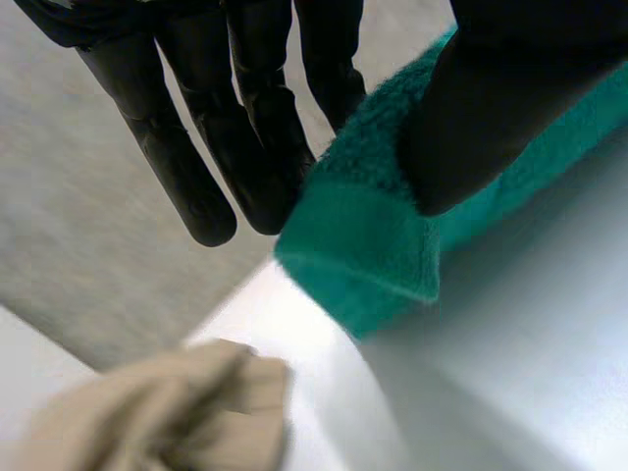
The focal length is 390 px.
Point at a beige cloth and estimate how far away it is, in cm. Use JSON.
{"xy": [188, 432], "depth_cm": 28.6}
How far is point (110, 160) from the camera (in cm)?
59.6
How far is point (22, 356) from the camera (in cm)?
53.5
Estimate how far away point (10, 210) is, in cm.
56.3
